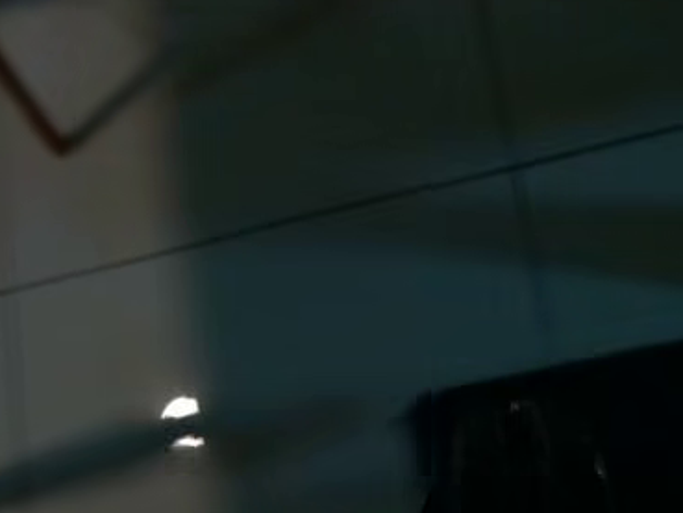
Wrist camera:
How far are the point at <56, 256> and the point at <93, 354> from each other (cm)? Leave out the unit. 12.2
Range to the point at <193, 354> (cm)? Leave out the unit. 78.9
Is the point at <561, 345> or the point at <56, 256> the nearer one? point at <561, 345>
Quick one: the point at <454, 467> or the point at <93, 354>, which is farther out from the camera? point at <93, 354>
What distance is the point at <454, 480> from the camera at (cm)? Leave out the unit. 7.9
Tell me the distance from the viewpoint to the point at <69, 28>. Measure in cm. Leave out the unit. 93.1
